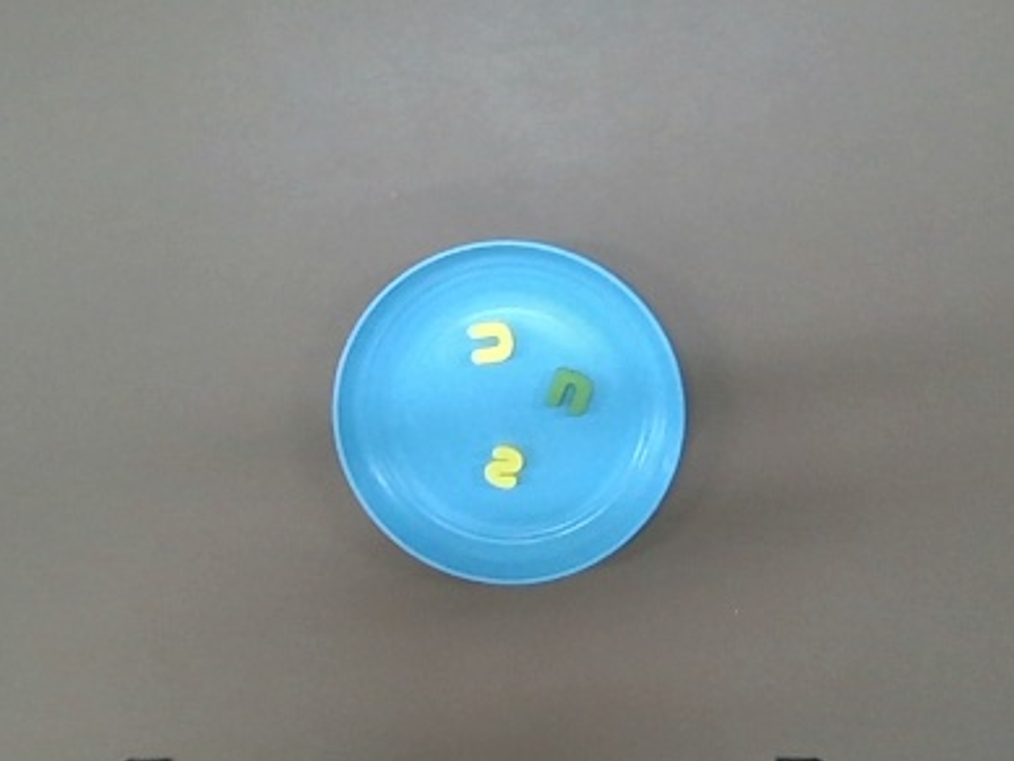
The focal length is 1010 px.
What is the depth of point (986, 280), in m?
0.569
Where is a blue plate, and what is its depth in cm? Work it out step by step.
Location: (405, 506)
Opposite edges: (332, 413), (686, 413)
Span in pixels = 686 - 332 = 354 px
Real span: about 19.8 cm
Depth = focal length * real span / span in pixels = 1010 * 19.8 / 354 = 56.5 cm
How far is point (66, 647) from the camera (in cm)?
62.5
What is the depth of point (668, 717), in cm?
62.5
